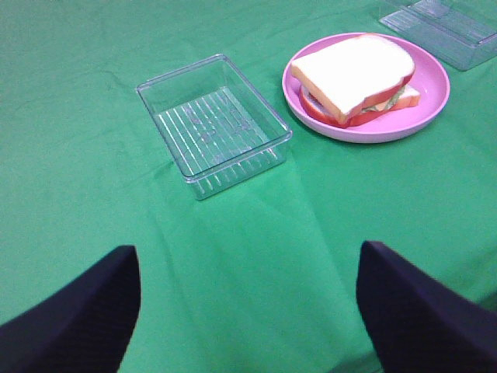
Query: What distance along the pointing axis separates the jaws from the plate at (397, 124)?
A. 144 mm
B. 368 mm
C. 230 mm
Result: B
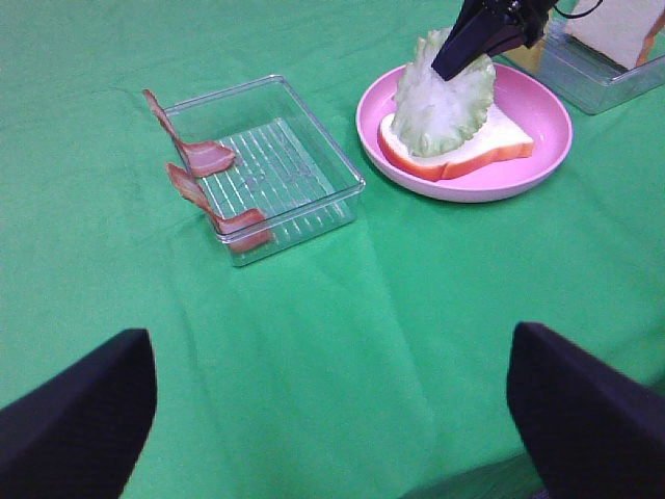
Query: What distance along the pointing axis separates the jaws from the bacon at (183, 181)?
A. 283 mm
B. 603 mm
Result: A
